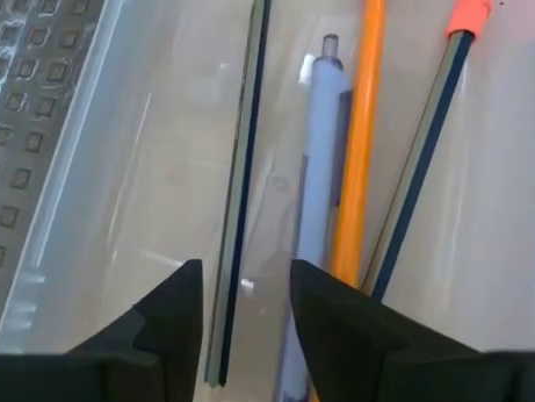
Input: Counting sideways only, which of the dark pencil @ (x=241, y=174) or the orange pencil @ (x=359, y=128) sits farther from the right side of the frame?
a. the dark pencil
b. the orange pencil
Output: a.
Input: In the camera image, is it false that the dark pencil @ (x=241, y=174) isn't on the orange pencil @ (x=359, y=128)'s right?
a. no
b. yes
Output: a.
